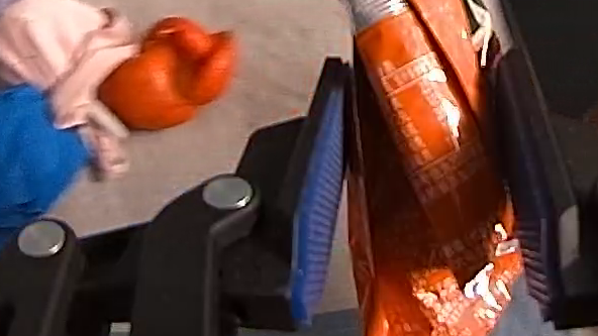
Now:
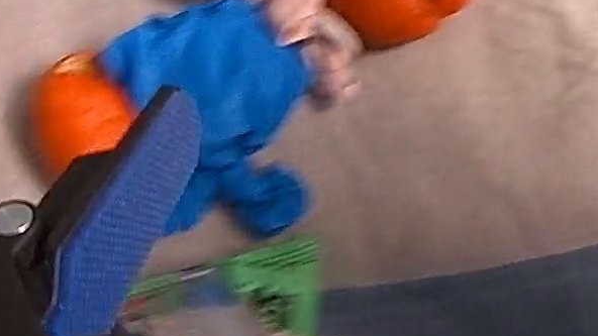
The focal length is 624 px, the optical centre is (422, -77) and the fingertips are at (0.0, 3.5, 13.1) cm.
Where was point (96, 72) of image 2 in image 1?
out of view
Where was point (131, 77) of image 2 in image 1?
out of view
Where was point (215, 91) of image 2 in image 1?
[2, 167]
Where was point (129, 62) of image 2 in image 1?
out of view
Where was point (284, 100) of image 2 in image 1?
[61, 175]
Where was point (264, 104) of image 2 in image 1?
[41, 179]
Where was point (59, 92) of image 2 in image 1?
out of view
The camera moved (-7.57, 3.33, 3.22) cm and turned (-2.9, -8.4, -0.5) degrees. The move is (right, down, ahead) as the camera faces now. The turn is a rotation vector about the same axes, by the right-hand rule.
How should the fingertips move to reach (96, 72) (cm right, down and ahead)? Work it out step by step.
Match in image 1: out of view, so can't triangulate
Estimated depth ~ 19.9 cm
Right of the camera ~ -11.8 cm
Down from the camera ~ 5.4 cm
Offset = (right, down, depth) - fingertips = (-11.8, 5.4, 19.9) - (0.0, 3.5, 13.1) = (-11.8, 1.9, 6.8) cm
Between the fingers? no
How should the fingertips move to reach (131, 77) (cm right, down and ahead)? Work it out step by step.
Match in image 1: out of view, so can't triangulate
Estimated depth ~ 19.9 cm
Right of the camera ~ -10.3 cm
Down from the camera ~ 5.5 cm
Offset = (right, down, depth) - fingertips = (-10.3, 5.5, 19.9) - (0.0, 3.5, 13.1) = (-10.3, 2.0, 6.8) cm
Between the fingers? no
